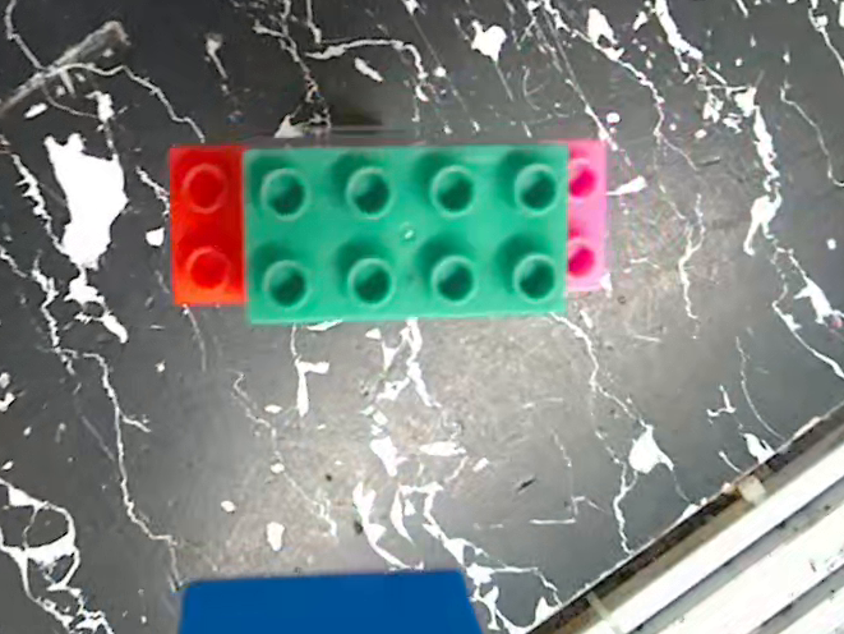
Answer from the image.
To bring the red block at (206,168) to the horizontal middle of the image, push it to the right.
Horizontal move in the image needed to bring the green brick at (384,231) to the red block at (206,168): left.
